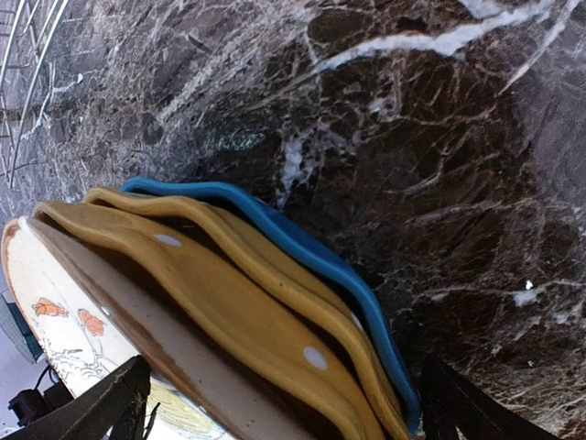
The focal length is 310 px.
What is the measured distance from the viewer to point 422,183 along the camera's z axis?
9.1 centimetres

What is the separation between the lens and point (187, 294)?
0.234ft

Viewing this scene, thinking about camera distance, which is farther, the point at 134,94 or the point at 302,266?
the point at 134,94

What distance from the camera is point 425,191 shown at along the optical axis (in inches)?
3.59

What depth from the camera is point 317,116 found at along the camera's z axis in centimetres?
10.1

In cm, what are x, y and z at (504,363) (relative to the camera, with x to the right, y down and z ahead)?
(8.4, 5.5, 9.1)

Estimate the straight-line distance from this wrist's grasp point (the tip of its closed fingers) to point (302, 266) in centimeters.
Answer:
3.9

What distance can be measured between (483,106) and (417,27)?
1.20 inches

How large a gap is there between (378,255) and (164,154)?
4.15 inches

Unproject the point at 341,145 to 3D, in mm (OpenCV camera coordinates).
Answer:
(19, -25, 100)

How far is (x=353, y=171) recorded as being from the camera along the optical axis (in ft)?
0.330

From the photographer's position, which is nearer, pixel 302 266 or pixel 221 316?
pixel 221 316

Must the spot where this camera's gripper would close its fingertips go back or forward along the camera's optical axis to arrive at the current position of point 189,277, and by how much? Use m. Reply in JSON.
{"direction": "back", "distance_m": 0.017}

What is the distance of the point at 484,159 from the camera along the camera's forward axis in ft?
0.260

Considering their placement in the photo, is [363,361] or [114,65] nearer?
[363,361]

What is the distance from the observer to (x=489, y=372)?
9.5cm

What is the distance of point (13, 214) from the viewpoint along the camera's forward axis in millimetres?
337

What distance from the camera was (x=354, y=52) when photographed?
8.8 centimetres

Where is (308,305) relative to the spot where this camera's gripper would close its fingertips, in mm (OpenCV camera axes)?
(6, -30, -13)

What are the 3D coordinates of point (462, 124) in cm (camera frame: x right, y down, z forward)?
(5.3, -2.8, 7.9)

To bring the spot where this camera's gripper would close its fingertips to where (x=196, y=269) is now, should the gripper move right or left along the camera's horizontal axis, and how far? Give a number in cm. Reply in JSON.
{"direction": "left", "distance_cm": 2.3}

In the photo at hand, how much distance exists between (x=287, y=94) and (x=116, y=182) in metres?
0.120

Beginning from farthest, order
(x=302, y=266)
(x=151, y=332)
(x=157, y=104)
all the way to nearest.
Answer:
(x=157, y=104) → (x=302, y=266) → (x=151, y=332)

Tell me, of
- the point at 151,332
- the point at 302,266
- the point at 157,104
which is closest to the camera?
the point at 151,332

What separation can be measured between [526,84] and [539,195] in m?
0.033

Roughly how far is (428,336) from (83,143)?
0.222 m

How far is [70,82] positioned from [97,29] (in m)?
0.049
